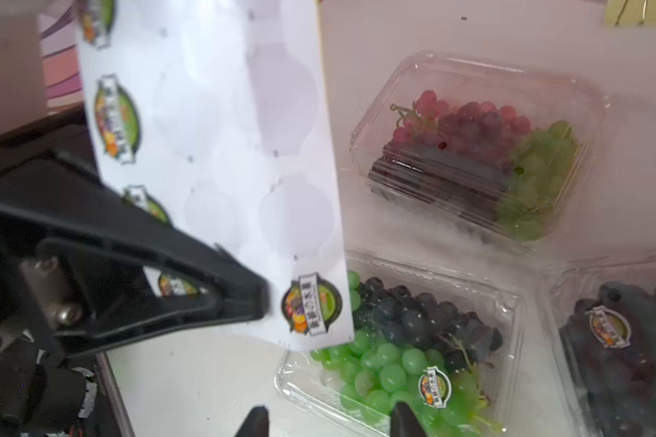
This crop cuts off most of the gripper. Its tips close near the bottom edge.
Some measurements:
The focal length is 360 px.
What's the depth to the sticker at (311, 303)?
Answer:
About 113 mm.
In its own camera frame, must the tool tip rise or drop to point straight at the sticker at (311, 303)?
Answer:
Up.
